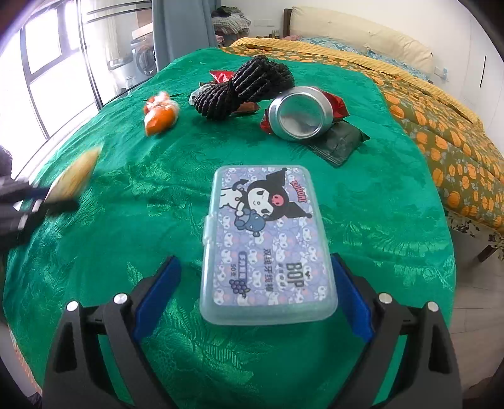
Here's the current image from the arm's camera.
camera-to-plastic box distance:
3.3 inches
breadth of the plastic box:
2.3 inches
